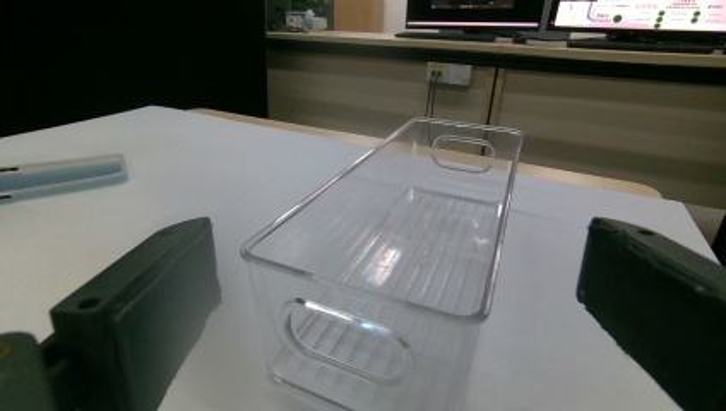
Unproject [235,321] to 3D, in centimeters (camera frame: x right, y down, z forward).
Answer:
(-7.5, 6.8, 21.8)

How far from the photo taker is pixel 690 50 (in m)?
1.150

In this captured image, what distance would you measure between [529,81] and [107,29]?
1321mm

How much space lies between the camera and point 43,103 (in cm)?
80.8

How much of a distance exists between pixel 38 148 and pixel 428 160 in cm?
49.7

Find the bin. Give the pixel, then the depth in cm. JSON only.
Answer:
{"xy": [403, 249], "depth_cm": 28.7}

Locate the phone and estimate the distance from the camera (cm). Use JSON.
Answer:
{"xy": [60, 177], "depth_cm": 37.8}

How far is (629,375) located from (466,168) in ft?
0.679

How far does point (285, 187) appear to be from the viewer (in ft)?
1.254

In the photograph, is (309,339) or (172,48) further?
(172,48)

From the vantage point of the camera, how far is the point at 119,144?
1.613 feet

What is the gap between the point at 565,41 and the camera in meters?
1.443

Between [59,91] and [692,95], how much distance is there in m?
1.778

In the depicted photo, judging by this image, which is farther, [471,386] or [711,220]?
[711,220]

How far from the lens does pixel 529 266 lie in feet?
0.881

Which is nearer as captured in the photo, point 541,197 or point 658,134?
point 541,197

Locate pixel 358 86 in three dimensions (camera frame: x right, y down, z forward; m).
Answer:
(-0.016, -0.516, 1.625)

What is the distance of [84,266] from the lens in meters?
0.261

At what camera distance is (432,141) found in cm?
35.6
